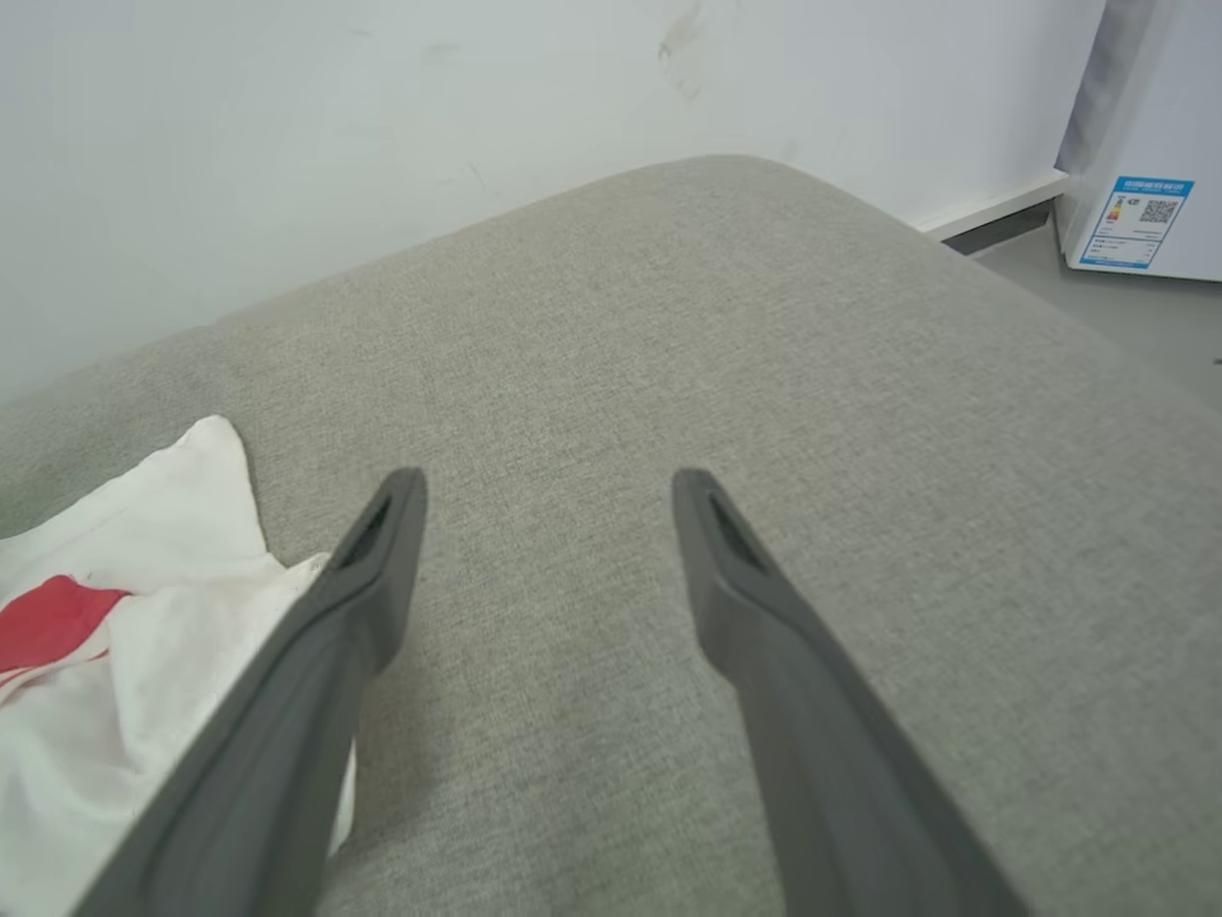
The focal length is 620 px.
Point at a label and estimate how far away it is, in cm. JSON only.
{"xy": [1144, 201], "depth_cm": 62.0}
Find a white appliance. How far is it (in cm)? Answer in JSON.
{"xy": [1207, 157], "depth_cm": 57.0}
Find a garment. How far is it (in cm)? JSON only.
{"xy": [138, 571], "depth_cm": 23.0}
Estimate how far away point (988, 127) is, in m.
0.70
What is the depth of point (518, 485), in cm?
22.7
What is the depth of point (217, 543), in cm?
23.3
